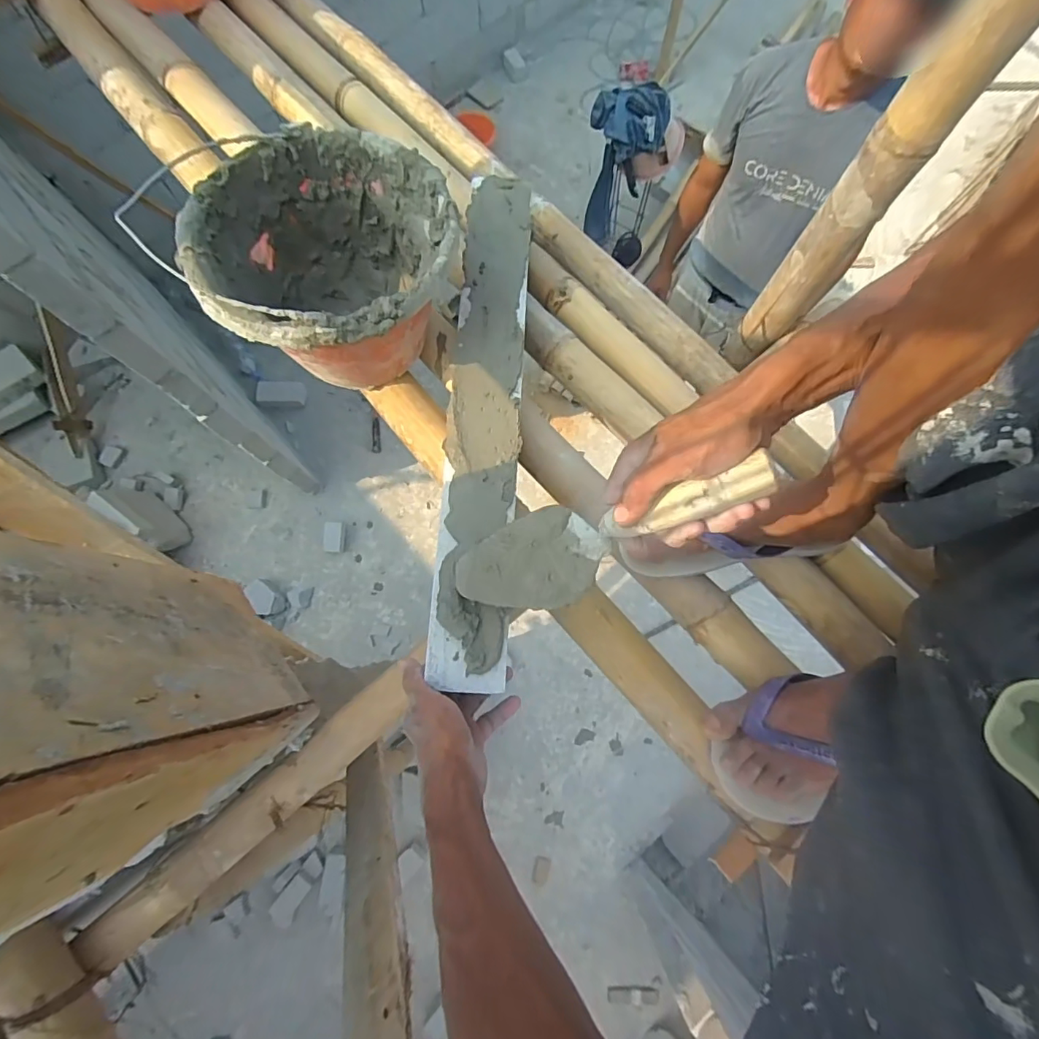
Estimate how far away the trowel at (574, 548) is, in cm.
41.3
